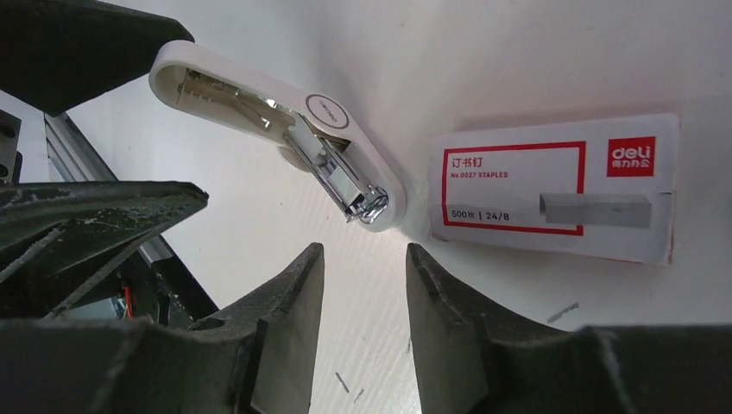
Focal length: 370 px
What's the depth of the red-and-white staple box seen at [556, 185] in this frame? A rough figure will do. Around 4 in
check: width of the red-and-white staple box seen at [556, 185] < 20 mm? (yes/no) No
